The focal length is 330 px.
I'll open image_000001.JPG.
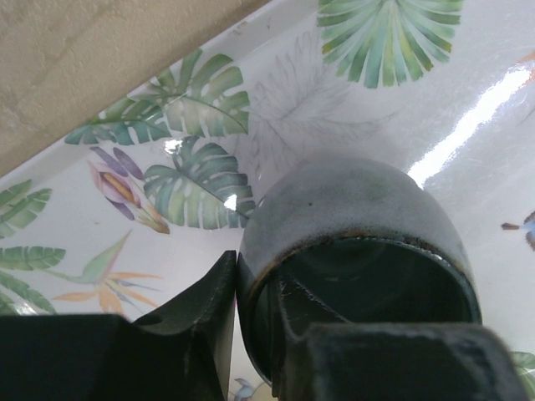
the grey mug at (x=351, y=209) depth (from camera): 4 inches
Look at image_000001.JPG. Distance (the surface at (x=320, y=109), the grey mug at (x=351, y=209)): 3 inches
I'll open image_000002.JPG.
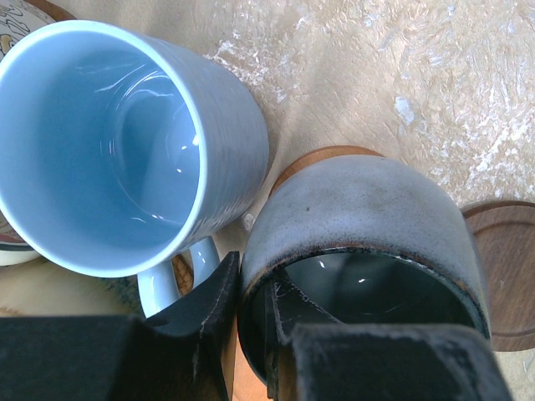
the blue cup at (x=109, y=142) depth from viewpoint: 7 inches
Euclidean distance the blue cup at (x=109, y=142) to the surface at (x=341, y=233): 6 inches
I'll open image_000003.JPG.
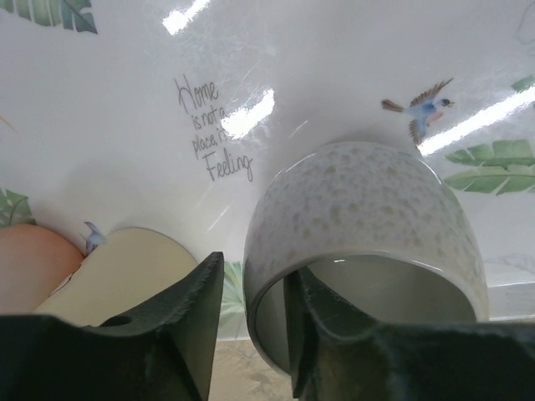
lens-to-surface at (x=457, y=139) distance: 6 inches
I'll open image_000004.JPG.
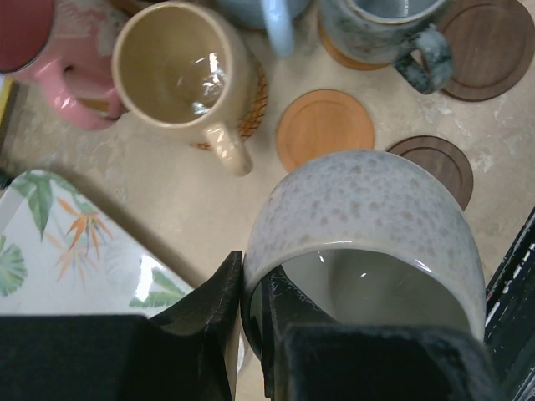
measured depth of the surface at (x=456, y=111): 12 inches
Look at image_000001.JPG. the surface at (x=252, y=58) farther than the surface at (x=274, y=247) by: 2 inches
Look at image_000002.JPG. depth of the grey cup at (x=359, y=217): 4 inches
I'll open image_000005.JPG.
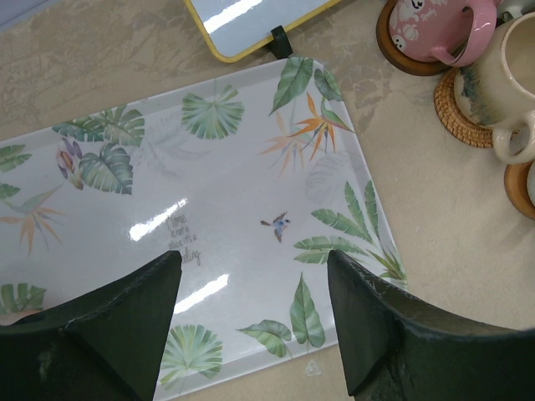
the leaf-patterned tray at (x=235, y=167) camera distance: 14 inches
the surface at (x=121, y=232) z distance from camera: 14 inches
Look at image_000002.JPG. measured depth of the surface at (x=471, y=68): 7 inches
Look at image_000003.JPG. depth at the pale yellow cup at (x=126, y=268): 7 inches
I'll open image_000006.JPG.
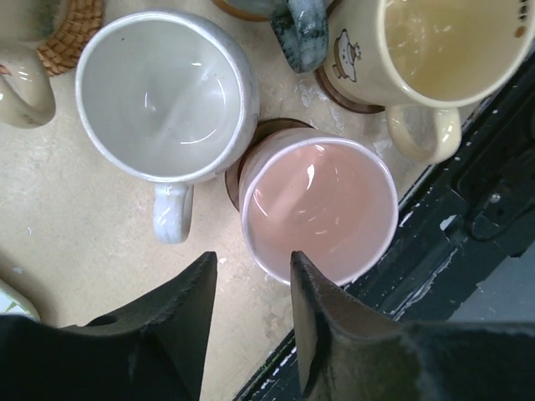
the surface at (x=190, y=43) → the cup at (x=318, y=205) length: 6 inches
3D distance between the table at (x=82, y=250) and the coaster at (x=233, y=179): 5 inches
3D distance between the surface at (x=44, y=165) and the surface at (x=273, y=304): 9 inches
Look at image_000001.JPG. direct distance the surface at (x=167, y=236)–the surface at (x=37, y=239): 3 inches
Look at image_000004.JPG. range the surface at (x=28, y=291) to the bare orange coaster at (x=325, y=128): 15 inches
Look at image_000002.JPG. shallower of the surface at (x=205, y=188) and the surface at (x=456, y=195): the surface at (x=205, y=188)
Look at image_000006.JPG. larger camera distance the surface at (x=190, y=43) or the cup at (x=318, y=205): the cup at (x=318, y=205)
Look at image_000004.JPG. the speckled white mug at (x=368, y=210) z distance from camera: 4 inches
